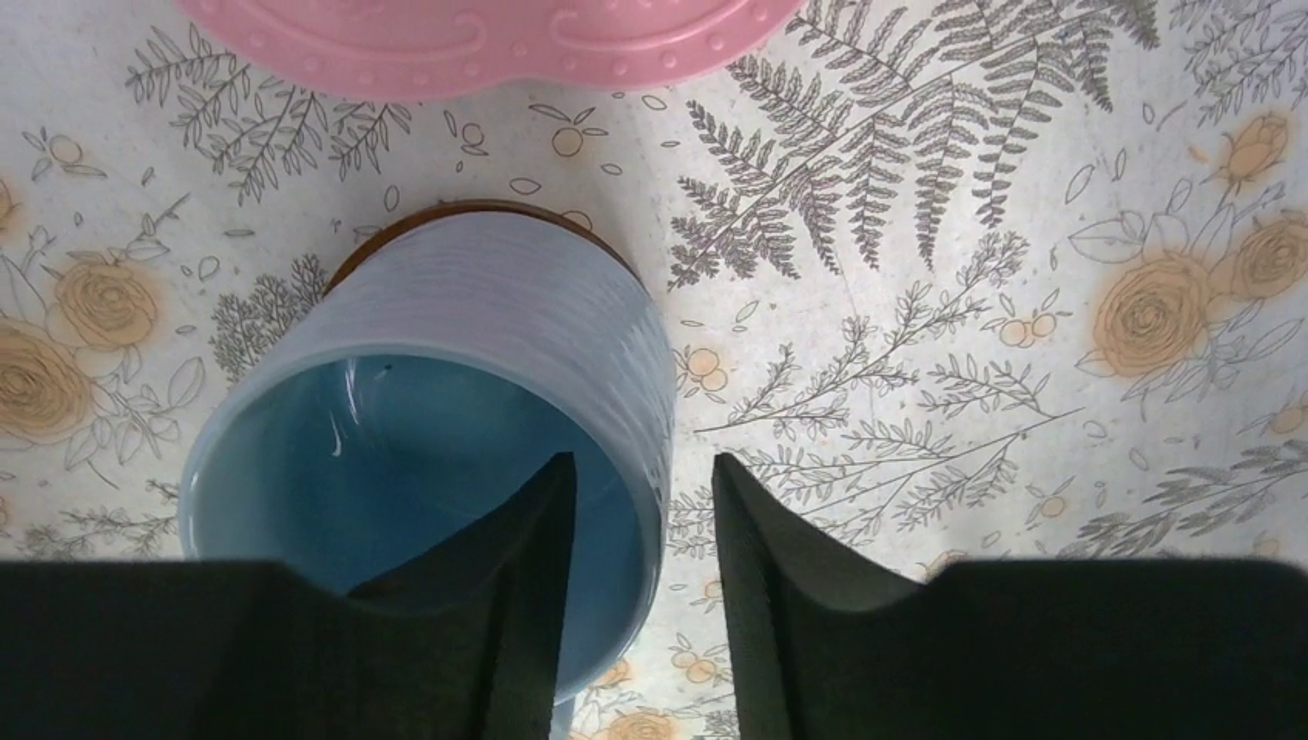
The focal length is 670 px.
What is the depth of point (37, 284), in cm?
19.3
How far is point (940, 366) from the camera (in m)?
0.22
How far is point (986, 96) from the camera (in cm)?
19.2
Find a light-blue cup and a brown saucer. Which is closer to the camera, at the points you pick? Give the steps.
Light-blue cup: at (474, 361), depth ≈ 10.8 cm
Brown saucer: at (465, 207), depth ≈ 19.2 cm
Compare the depths: 10.8 < 19.2
Closer to the camera: light-blue cup
